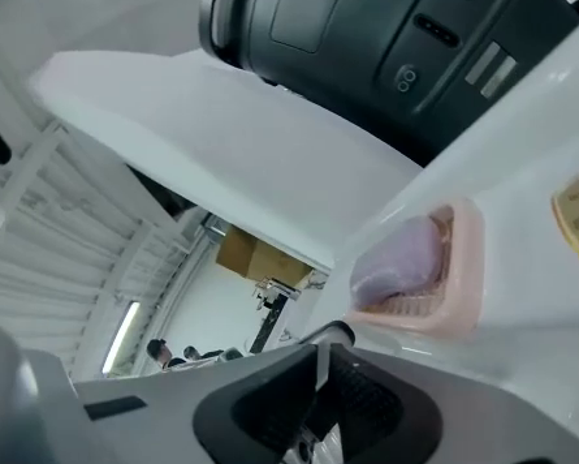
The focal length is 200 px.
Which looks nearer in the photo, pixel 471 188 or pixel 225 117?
pixel 471 188

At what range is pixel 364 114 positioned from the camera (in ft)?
1.32

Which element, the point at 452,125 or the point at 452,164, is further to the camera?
the point at 452,125

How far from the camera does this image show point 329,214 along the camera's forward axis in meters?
0.29

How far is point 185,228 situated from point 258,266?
2280 mm

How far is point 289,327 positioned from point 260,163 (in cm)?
41.4

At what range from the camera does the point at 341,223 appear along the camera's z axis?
292 millimetres

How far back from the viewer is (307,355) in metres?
0.09

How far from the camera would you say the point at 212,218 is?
2.32 meters

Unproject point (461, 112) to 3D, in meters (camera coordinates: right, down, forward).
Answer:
(0.333, -0.257, 0.277)

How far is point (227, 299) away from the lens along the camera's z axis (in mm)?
3327

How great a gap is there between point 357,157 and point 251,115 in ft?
0.71

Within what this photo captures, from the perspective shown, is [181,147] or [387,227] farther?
[181,147]

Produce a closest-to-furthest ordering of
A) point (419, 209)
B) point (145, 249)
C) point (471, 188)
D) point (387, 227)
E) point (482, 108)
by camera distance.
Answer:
point (471, 188)
point (419, 209)
point (387, 227)
point (482, 108)
point (145, 249)

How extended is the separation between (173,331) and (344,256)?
3.93 metres

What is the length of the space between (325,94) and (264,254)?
1209 millimetres

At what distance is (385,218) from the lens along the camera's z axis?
7.91 inches

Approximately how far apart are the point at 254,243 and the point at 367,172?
1.25m

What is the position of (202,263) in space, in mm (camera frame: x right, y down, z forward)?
(-1646, 572, 3621)

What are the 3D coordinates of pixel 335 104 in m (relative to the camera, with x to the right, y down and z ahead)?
(0.098, -0.307, 0.424)

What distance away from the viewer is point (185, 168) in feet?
1.25

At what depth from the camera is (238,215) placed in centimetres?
45.9

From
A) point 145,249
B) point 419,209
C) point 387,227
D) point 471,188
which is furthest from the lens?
point 145,249
